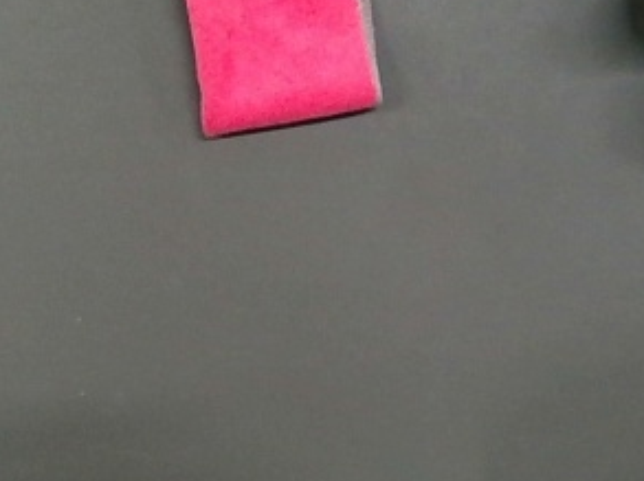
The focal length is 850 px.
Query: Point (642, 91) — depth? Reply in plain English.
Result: 59.4 centimeters or so.
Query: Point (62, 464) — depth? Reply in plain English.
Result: 60.8 centimeters or so.
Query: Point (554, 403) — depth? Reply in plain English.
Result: 61.9 centimeters or so.
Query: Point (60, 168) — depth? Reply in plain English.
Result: 58.0 centimeters or so.
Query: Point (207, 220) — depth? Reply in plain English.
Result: 59.0 centimeters or so.
